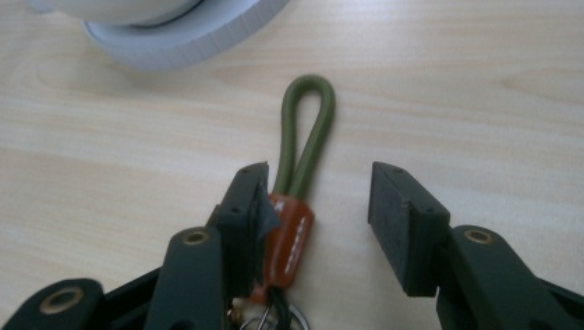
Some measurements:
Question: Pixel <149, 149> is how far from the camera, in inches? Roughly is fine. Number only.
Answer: 7

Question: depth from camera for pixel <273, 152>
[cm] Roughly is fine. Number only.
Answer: 15

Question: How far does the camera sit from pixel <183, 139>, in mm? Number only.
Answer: 165

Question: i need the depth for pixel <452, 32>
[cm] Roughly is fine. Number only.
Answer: 15

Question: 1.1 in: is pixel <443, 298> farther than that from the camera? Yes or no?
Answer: Yes

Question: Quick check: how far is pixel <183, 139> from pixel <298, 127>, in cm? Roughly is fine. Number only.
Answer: 6

